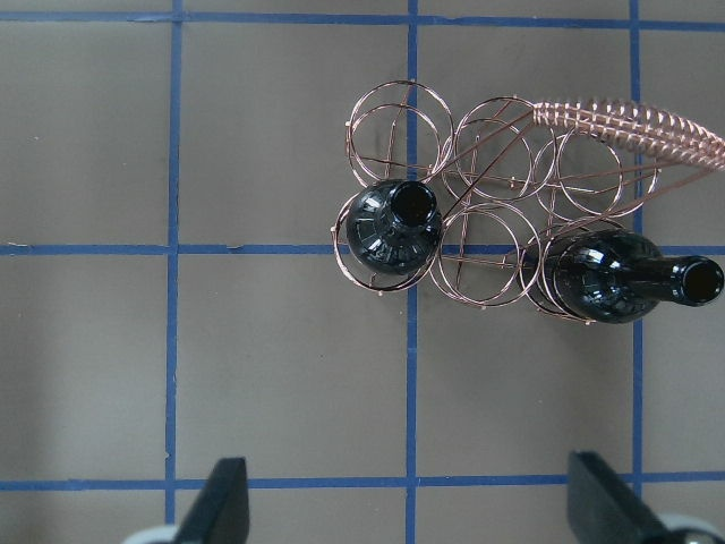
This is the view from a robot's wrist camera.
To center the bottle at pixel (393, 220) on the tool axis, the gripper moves 0.1 inches right and 3.0 inches up.
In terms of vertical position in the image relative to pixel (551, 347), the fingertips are further down.
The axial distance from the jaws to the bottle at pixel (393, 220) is 5.3 inches.
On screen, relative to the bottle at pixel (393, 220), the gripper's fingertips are lower.
